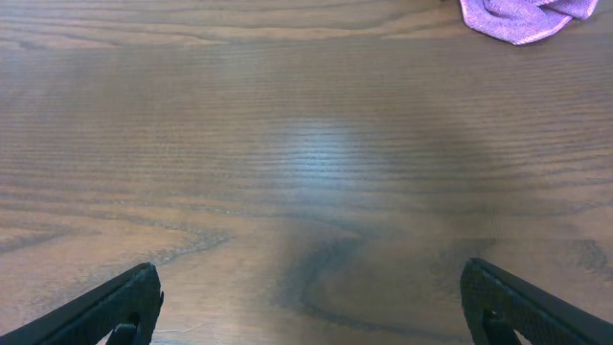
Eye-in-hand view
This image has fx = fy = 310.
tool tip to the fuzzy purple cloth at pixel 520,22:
291mm
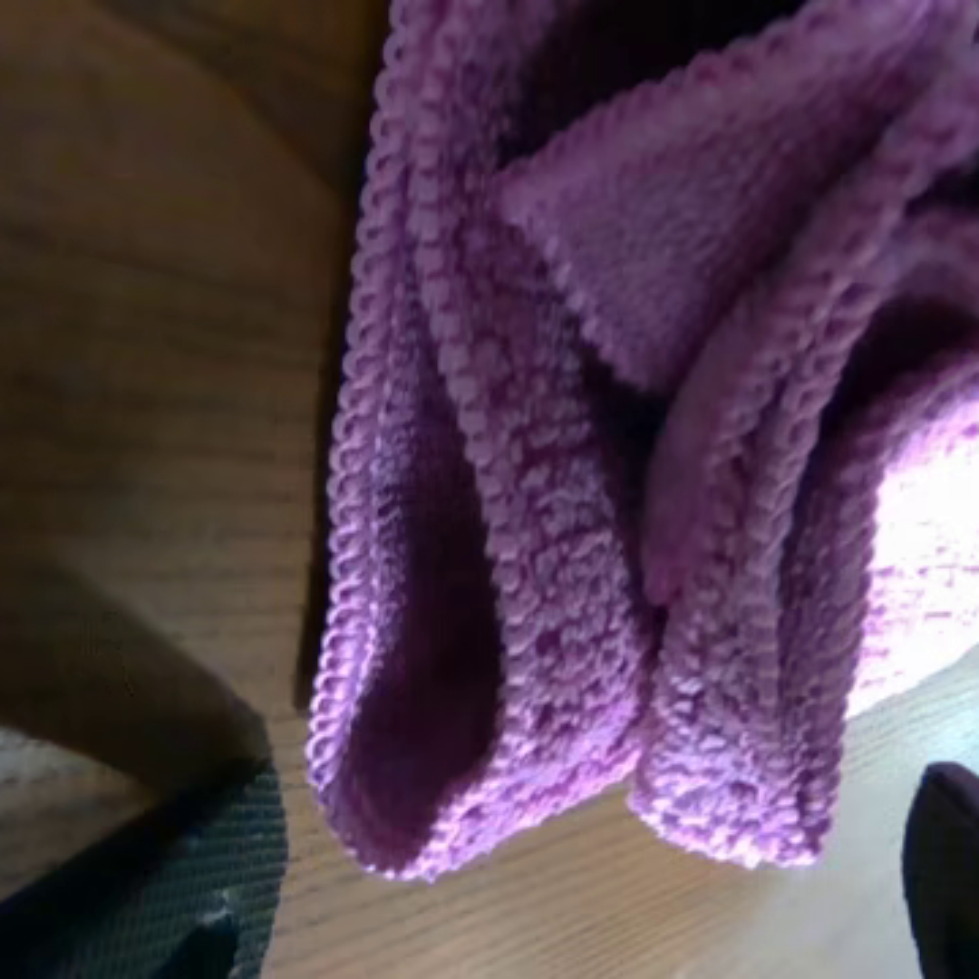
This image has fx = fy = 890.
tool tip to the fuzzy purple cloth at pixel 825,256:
64mm
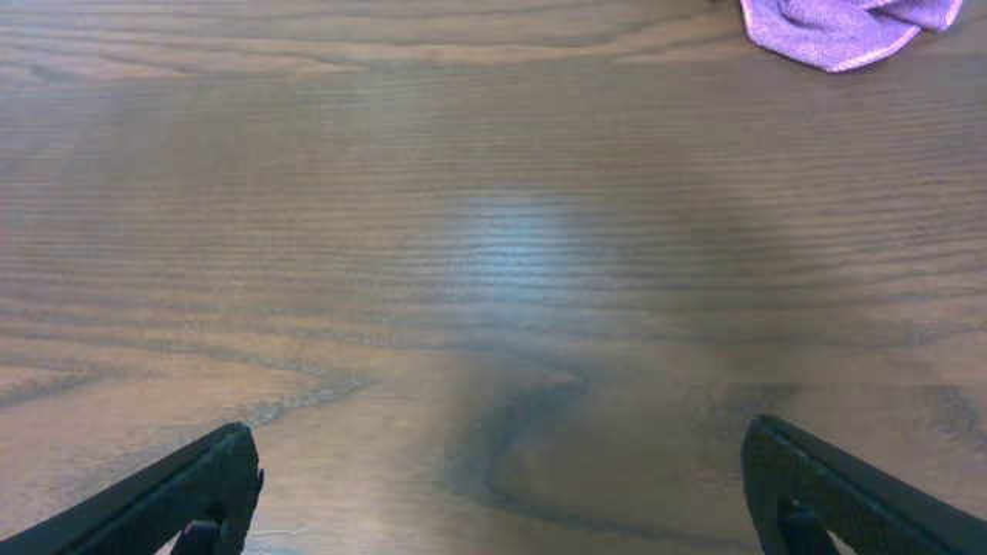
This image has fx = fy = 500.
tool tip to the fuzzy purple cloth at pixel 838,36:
291mm
